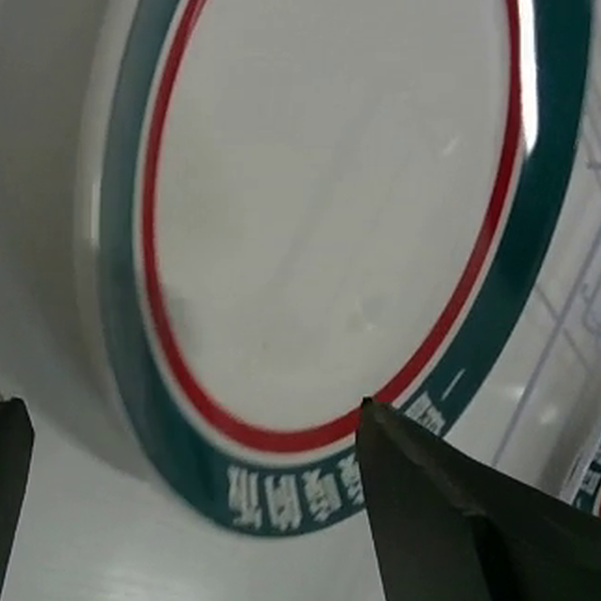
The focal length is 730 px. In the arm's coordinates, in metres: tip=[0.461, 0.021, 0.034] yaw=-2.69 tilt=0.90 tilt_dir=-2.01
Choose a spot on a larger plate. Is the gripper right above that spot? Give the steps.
Larger plate: pixel (339, 75)
Going straight down, the gripper lands at: (141, 396)
Gap right in the picture ≈ 0.070 m
Gap up in the picture ≈ 0.065 m
Picture right, in the arm's axes = (cos(yaw), sin(yaw)) = (cos(-2.69), sin(-2.69)) = (-0.900, -0.436)
Picture up, in the arm's axes = (-sin(yaw), cos(yaw)) = (0.436, -0.900)
Move = gap right * picture right + gap up * picture up = 0.070 * (-0.900, -0.436) + 0.065 * (0.436, -0.900) = (-0.035, -0.089) m
New position = tip + move = (0.461, 0.021) + (-0.035, -0.089) = (0.426, -0.068) m
Length of the move = sqrt((-0.035)^2 + (-0.089)^2) = 0.096 m
Lined up (within 0.02 m)? 0.096 >= 0.02, so no
